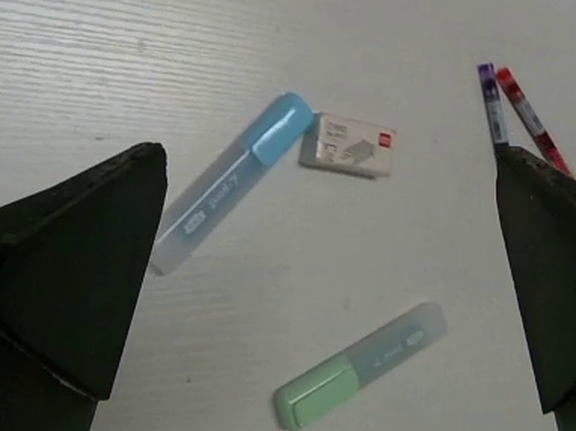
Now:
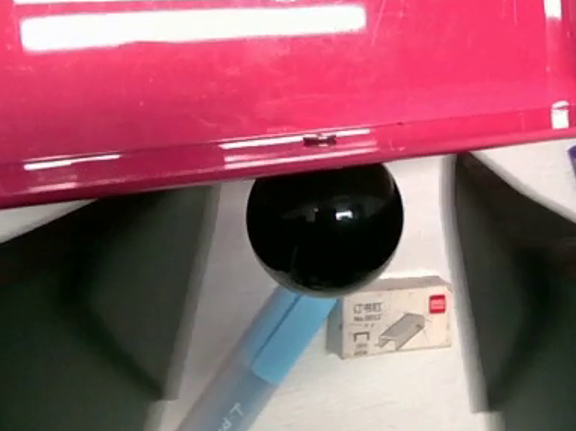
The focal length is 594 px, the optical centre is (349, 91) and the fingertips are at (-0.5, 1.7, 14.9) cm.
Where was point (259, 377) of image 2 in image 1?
[256, 157]
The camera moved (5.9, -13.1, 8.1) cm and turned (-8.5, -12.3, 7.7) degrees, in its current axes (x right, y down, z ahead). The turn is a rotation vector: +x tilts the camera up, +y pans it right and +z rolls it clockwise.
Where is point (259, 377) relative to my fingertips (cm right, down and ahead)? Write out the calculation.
Match in image 1: (256, 157)
Lens distortion: small
With the camera's turn undone = (256, 157) rotated by (8.5, 12.3, -7.7) degrees = (388, 71)
Parallax in y = 71 − 377 = -306 px
Pixels from centre = 71 − 91 = -20 px
Depth = (focal length × move down − pixels from centre × move ahead) ÷ parallax = (594 × (-13.1) − (-20) × 8.1) ÷ (-306) = (-7781.4 − (-162)) ÷ (-306) = -7619.4 ÷ (-306) = 24.9 cm
Right of the camera = (x − centre x) × depth ÷ focal length = (259 − 349) × 24.9 ÷ 594 = -3.8 cm
Down from the camera = (y − centre y) × depth ÷ focal length = (377 − 91) × 24.9 ÷ 594 = 12.0 cm
From the fingertips = (right, down, depth) − fingertips = (-3.8, 12.0, 24.9) − (-0.5, 1.7, 14.9) = (-3.3, 10.3, 10.0) cm
If I closed now, would that point be between the fingertips? no
